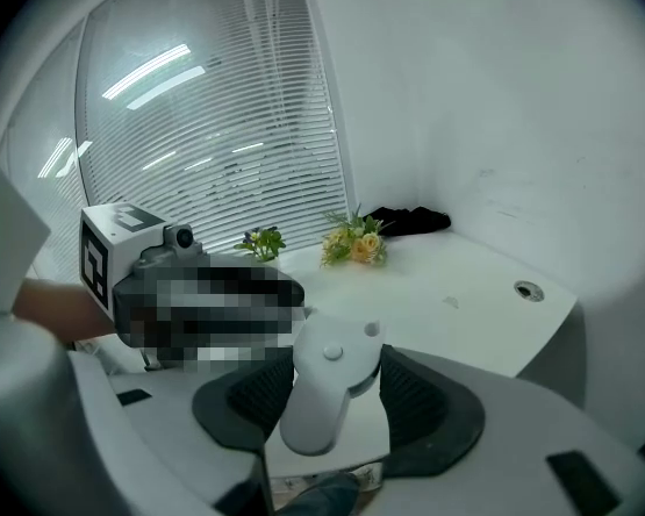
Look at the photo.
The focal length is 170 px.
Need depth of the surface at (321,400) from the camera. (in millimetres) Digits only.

74

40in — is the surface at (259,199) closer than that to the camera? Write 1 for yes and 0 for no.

1

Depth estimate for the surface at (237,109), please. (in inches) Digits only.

17.7

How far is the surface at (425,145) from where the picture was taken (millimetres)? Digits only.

497

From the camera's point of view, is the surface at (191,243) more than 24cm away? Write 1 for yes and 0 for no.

0

